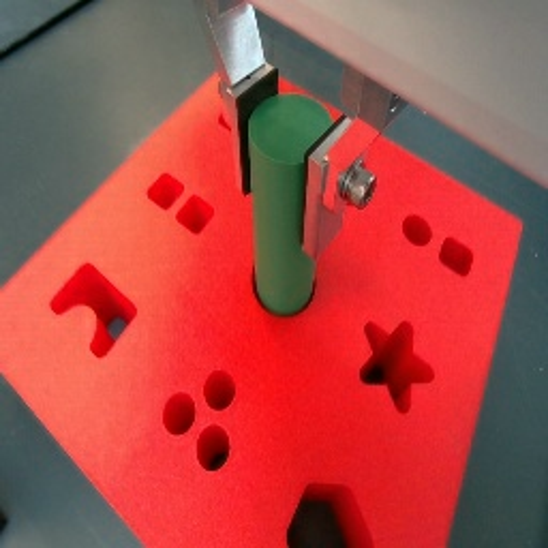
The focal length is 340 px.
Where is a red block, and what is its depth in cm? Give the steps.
Location: (140, 337)
Edge pixels: (20, 273), (483, 389)
Apparent size = √((483 − 20)² + (389 − 273)²) = 477 px
Physical size ≈ 24.6 cm
Distance = focal length × physical size / apparent size = 340 × 24.6 / 477 = 17.5 cm
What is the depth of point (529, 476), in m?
0.198
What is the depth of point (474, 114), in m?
0.064
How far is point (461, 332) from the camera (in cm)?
17.6
